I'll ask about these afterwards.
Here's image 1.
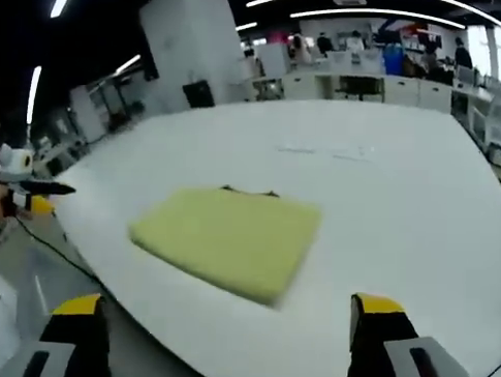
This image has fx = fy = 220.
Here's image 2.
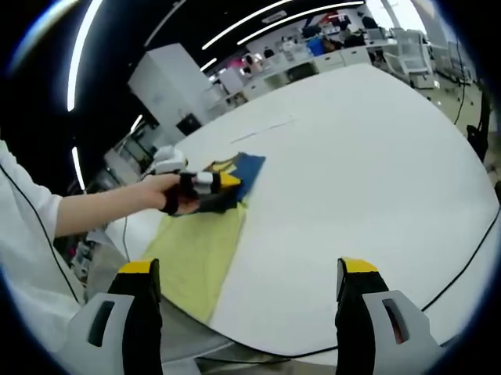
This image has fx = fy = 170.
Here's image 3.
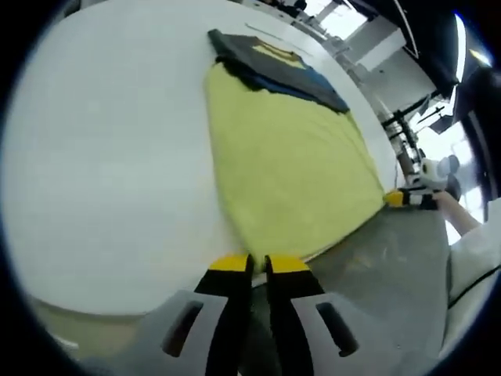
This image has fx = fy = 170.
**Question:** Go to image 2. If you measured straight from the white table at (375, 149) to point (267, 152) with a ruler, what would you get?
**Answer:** 28 cm

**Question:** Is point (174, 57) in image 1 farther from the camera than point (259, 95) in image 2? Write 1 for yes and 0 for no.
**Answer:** 1

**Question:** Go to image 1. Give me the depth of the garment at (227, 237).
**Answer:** 39 cm

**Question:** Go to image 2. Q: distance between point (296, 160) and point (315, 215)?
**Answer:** 15 cm

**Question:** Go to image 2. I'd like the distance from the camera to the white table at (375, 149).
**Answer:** 24 cm

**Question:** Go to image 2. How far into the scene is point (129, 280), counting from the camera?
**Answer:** 7 cm

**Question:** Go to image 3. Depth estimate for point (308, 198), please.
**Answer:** 17 cm

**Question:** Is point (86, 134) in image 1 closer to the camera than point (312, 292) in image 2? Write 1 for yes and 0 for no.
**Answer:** 0

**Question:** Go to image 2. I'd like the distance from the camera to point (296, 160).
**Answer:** 35 cm

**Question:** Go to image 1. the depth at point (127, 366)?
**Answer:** 21 cm

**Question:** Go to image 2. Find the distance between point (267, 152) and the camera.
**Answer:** 44 cm

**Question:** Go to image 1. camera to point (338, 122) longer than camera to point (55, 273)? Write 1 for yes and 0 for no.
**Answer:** 1

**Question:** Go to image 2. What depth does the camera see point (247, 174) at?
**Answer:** 40 cm

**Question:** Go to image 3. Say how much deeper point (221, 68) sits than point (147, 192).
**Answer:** 7 cm

